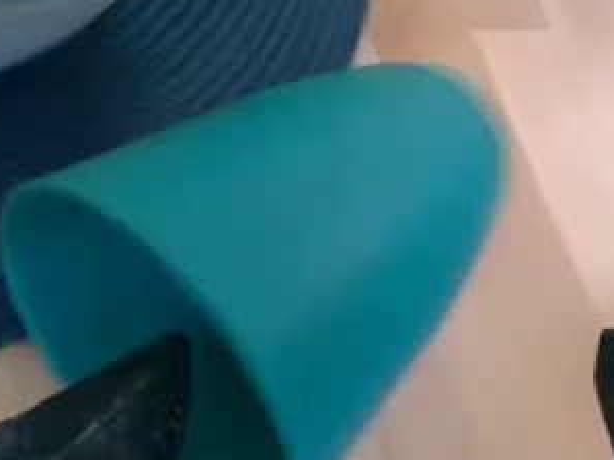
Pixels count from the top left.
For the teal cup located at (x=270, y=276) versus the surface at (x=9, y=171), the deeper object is the surface at (x=9, y=171).
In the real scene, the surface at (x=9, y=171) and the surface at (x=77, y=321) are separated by 2 inches, point to point.
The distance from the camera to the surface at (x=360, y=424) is 5 inches.
